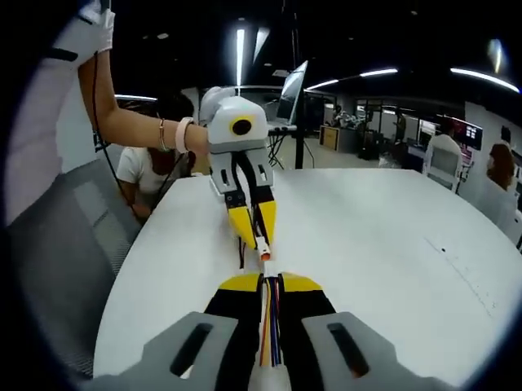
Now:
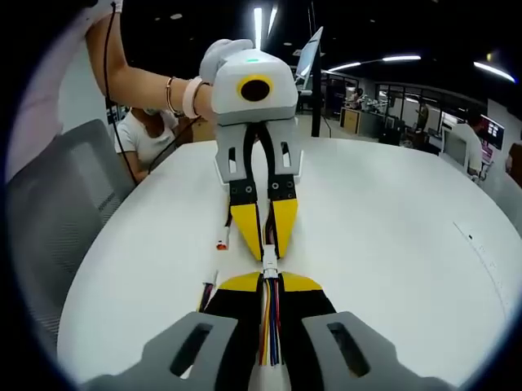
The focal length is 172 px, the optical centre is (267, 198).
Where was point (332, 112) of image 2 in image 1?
[311, 129]
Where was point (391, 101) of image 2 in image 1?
[369, 115]
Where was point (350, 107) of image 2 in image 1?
[329, 125]
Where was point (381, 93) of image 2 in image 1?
[359, 108]
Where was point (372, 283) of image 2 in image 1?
[355, 299]
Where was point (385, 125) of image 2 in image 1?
[364, 139]
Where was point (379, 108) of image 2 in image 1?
[358, 124]
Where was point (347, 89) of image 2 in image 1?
[325, 106]
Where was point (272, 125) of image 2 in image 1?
moved
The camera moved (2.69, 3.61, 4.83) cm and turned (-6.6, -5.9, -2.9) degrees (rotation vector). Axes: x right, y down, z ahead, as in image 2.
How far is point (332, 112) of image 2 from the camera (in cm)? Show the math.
Same point in image 1: (311, 129)
Lens distortion: too large to triangulate
Estimated depth ≈ 457.2 cm
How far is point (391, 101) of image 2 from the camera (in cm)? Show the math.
Same point in image 1: (369, 115)
Lens distortion: too large to triangulate
Estimated depth ≈ 322.5 cm
